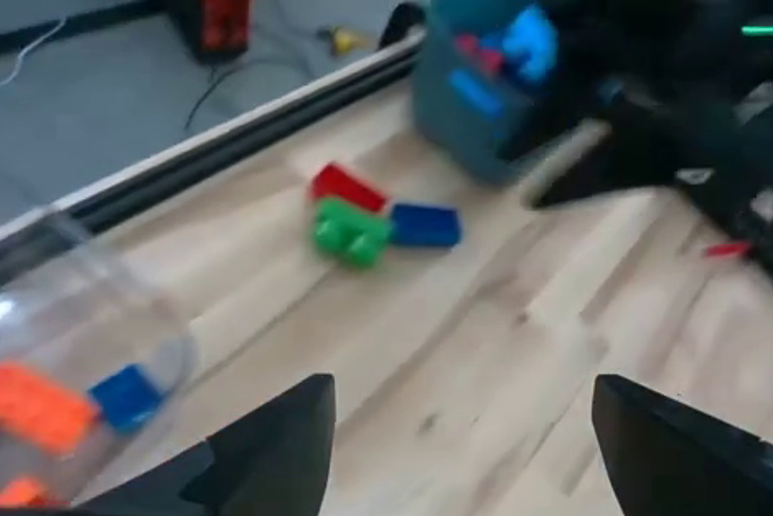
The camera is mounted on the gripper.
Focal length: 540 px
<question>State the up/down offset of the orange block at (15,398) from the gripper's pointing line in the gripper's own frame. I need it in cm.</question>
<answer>10.6 centimeters down relative to the gripper axis.</answer>
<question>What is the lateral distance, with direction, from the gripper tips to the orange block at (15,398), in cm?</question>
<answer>25.2 centimeters left, more or less.</answer>
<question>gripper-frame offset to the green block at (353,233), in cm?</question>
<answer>It's 6.6 centimeters left, 4.4 centimeters down and 34.8 centimeters forward in the gripper's frame.</answer>
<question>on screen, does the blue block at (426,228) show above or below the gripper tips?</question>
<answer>The blue block at (426,228) appears above the gripper tips in the 2D image.</answer>
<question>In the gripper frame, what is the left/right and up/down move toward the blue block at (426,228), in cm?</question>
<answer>Aligning the claw with the blue block at (426,228) in the tool frame takes 0.5 centimeters left and 4.8 centimeters down.</answer>
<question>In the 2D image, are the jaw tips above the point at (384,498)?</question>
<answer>Yes.</answer>
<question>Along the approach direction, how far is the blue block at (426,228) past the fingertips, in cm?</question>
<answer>Approximately 38.6 centimeters.</answer>
